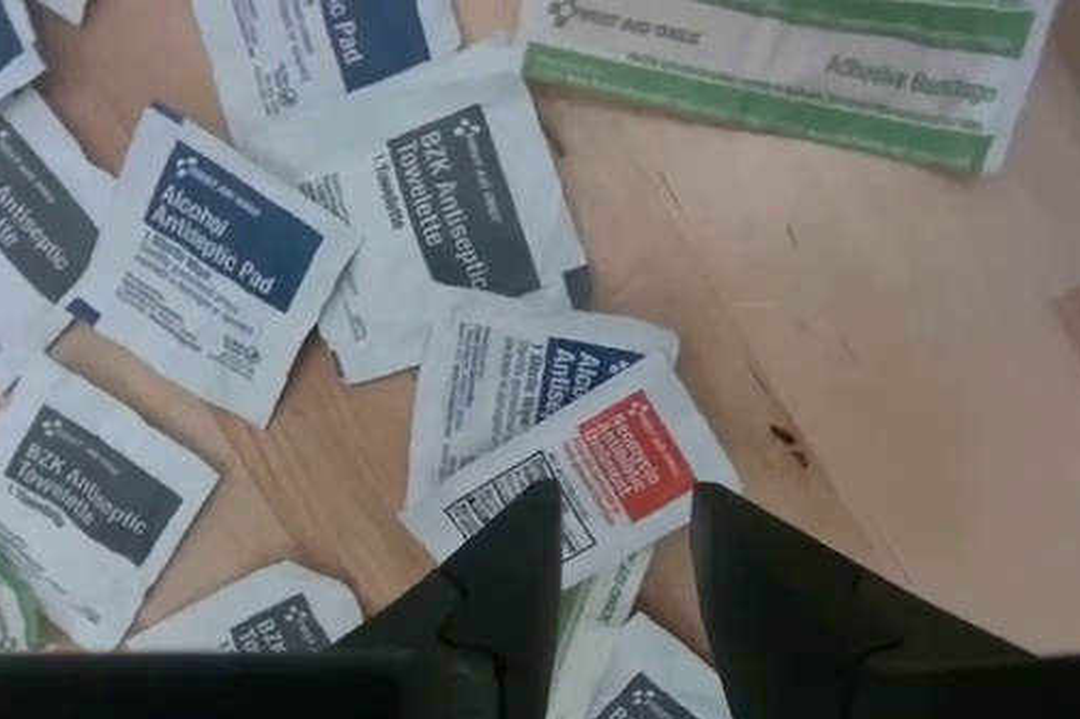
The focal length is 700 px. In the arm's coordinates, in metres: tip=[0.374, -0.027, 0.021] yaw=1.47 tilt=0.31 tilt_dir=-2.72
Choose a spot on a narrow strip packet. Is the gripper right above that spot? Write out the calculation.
Narrow strip packet: pixel (625, 443)
Where the gripper would land: (635, 469)
Gap right in the image ≈ -0.001 m
Gap up in the image ≈ 0.005 m
Image right, in the arm's axes = (cos(yaw), sin(yaw)) = (cos(1.47), sin(1.47)) = (0.101, 0.995)
Image up, in the arm's axes = (-sin(yaw), cos(yaw)) = (-0.995, 0.101)
Move = gap right × image right + gap up × image up = -0.001 × (0.101, 0.995) + 0.005 × (-0.995, 0.101) = (-0.005, 0.000) m
Goal = tip + move = (0.374, -0.027) + (-0.005, 0.000) = (0.369, -0.027) m
Distance to move = √((-0.005)² + 0.000²) = 0.005 m
Lined up (within 0.02 m)? 0.005 < 0.02, so yes
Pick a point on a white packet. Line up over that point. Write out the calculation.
White packet: pixel (91, 490)
Where the gripper would land: (635, 469)
Gap right in the image ≈ -0.122 m
Gap up in the image ≈ -0.010 m
Image right, in the arm's axes = (cos(yaw), sin(yaw)) = (cos(1.47), sin(1.47)) = (0.101, 0.995)
Image up, in the arm's axes = (-sin(yaw), cos(yaw)) = (-0.995, 0.101)
Move = gap right × image right + gap up × image up = -0.122 × (0.101, 0.995) + (-0.010) × (-0.995, 0.101) = (-0.002, -0.122) m
Goal = tip + move = (0.374, -0.027) + (-0.002, -0.122) = (0.372, -0.149) m
Distance to move = √((-0.002)² + (-0.122)²) = 0.122 m
Lined up before moving (within 0.02 m)? 0.122 ≥ 0.02, so no
